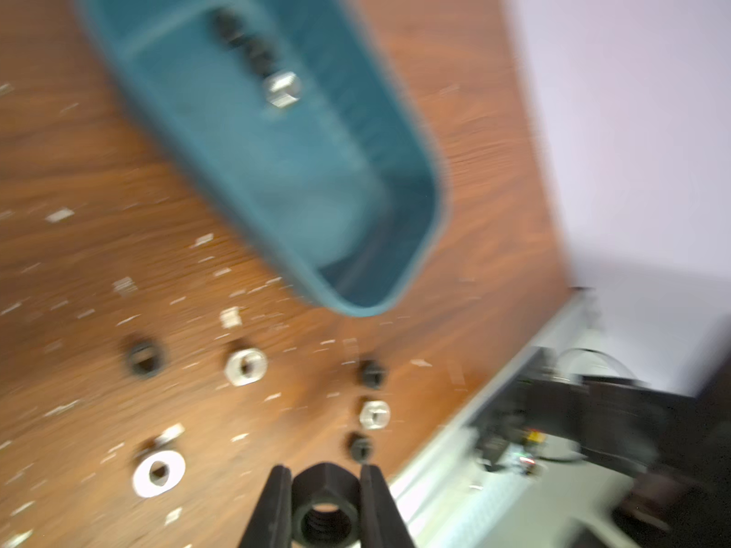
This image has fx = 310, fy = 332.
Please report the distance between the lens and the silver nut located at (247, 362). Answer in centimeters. roughly 24.0 centimeters
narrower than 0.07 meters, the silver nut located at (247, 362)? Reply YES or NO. YES
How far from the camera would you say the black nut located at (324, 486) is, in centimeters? roughly 7.9 centimeters
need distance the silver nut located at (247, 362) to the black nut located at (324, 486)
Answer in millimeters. roughly 171 millimeters
